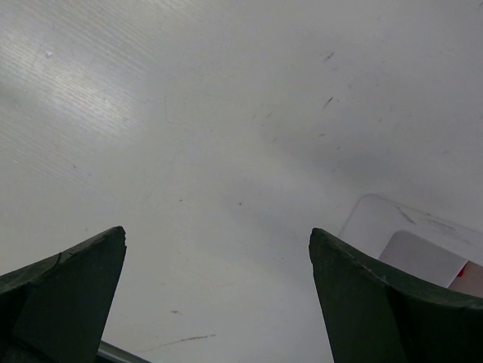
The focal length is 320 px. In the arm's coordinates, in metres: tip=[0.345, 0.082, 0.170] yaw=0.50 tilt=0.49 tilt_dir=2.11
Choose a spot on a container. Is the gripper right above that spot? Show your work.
Container: pixel (385, 222)
Spot straight below the gripper: (227, 150)
Offset right in the image ≈ 0.129 m
Offset up in the image ≈ -0.044 m
Image right, in the arm's axes = (cos(yaw), sin(yaw)) = (cos(0.50), sin(0.50)) = (0.878, 0.479)
Image up, in the arm's axes = (-sin(yaw), cos(yaw)) = (-0.479, 0.878)
Move = offset right × image right + offset up × image up = 0.129 × (0.878, 0.479) + (-0.044) × (-0.479, 0.878) = (0.134, 0.023) m
Target = tip + move = (0.345, 0.082) + (0.134, 0.023) = (0.479, 0.105) m
Distance to move = √(0.134² + 0.023²) = 0.136 m
Lined up (within 0.02 m)? 0.136 ≥ 0.02, so no
